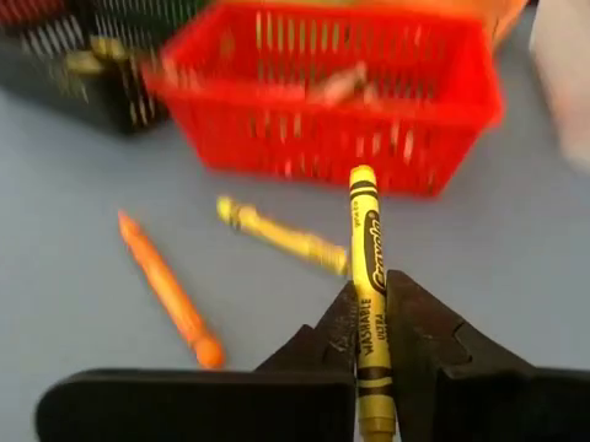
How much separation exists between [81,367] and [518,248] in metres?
0.187

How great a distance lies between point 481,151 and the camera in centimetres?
22.7

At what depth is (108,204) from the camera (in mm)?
206

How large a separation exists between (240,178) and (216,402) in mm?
185

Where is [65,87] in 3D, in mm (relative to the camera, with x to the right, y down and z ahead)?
(-124, -72, 222)

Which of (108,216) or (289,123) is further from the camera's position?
(108,216)

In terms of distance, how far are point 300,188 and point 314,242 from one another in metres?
0.043

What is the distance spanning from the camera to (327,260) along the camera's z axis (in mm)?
170

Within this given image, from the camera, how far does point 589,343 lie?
0.474ft

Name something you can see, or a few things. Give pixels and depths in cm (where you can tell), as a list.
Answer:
- yellow paper-wrapped crayon (366, 295): 9.1 cm
- red slotted plastic tray (333, 91)

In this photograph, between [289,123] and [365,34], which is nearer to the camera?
[289,123]

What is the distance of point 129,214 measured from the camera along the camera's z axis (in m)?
0.200

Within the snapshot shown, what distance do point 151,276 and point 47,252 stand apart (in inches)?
2.18

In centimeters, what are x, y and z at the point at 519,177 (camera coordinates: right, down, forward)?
(12.3, -2.4, 21.1)

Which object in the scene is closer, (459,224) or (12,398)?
(12,398)

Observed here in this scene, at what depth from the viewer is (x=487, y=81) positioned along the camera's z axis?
0.170 metres

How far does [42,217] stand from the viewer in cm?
20.0

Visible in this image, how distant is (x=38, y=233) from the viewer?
19.3 centimetres
